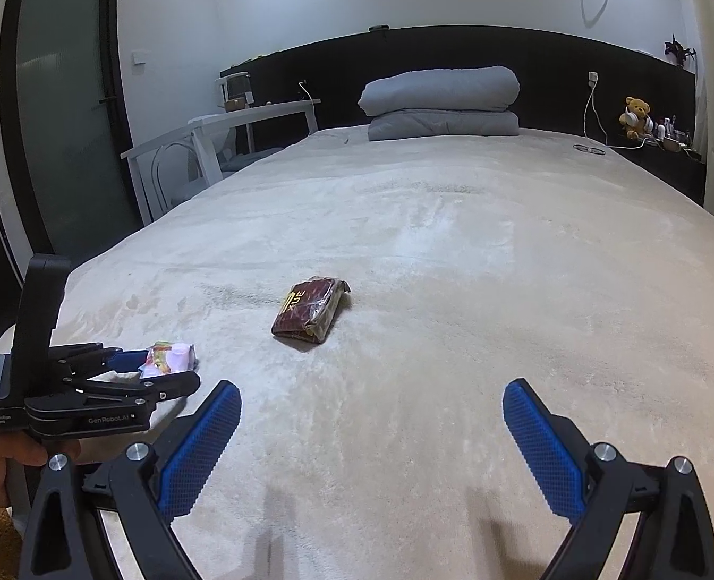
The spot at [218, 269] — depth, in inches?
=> 14.4 inches
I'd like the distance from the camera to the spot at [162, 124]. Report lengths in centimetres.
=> 142.0 centimetres
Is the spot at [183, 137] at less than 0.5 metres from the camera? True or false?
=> false
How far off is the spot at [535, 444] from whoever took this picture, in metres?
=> 0.079 metres
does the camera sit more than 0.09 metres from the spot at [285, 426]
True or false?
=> true
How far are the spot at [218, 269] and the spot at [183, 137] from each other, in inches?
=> 38.1 inches
